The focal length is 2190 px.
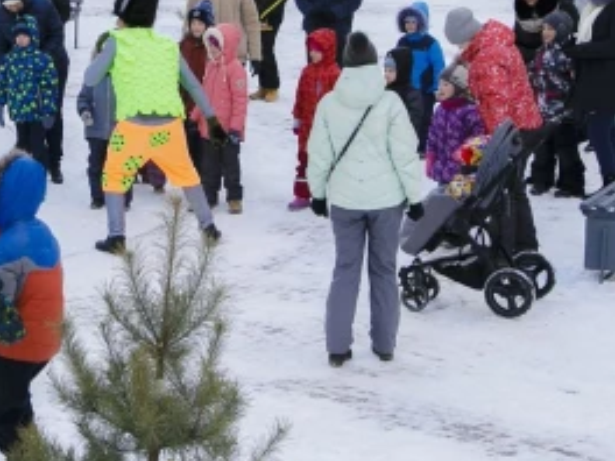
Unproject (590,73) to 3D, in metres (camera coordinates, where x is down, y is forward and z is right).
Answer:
(-0.93, 13.02, 1.66)

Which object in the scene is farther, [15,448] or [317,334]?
[317,334]

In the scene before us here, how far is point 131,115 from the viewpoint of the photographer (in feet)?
38.7

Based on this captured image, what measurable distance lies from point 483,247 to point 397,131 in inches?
57.5

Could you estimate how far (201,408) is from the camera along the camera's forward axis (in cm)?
677

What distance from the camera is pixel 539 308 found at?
1137cm

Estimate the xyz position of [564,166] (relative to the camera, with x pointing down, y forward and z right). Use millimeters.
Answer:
(-398, 13724, 1593)

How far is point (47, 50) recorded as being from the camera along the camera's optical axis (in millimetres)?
13865

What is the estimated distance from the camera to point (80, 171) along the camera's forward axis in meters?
14.7

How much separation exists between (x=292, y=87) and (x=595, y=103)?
16.9ft

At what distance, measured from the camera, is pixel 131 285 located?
6.96 meters

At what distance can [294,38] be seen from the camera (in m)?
20.6

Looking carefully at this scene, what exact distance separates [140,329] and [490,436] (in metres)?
2.63

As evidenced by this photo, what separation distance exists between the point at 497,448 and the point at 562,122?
4.52 meters

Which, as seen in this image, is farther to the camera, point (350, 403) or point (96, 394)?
point (350, 403)

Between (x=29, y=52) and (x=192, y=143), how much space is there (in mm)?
1183

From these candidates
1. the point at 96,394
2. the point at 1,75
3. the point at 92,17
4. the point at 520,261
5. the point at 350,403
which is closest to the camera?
the point at 96,394

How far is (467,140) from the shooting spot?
37.6ft

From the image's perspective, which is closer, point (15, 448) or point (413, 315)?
point (15, 448)

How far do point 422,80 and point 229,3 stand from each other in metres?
2.21

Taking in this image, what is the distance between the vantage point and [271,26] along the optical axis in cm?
1667

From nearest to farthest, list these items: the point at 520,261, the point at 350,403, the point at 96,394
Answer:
the point at 96,394, the point at 350,403, the point at 520,261

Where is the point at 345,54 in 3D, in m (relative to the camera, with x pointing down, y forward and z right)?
(-0.81, 10.07, 0.18)
